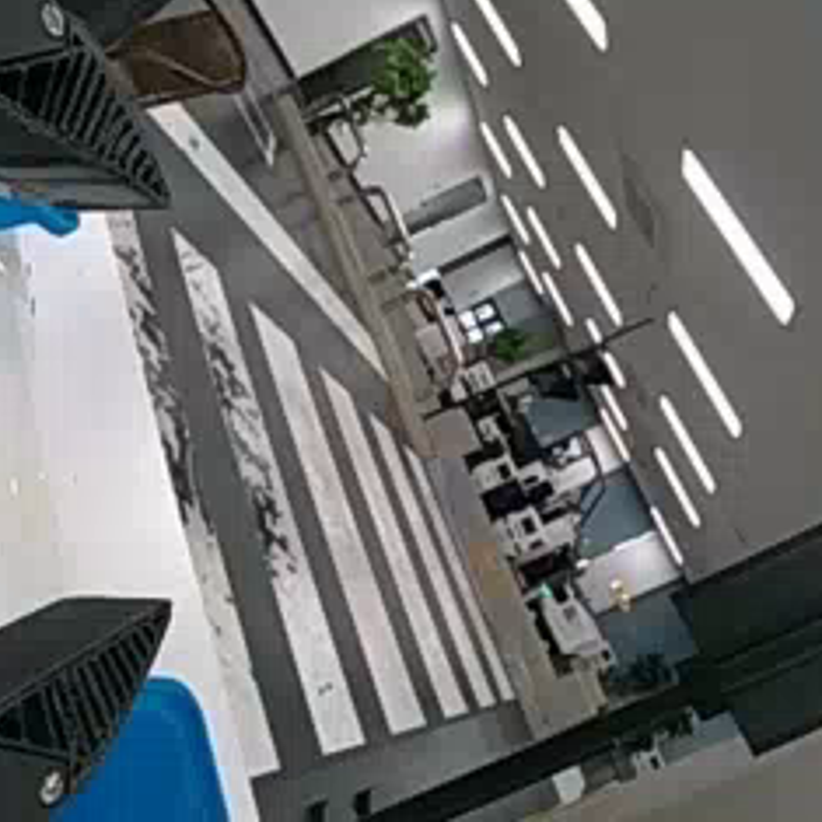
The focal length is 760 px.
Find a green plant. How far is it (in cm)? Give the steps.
Pixel: (404, 78)
Opposite edges: (393, 119), (407, 40)
Span in pixels = sqrt((407 - 393)^2 + (119 - 40)^2) = 80 px
True span ≈ 65.1 cm
Distance = focal length * true span / span in pixels = 760 * 65.1 / 80 = 618.4 cm
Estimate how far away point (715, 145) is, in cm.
431.1
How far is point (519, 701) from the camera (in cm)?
644.8
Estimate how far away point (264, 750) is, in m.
2.13
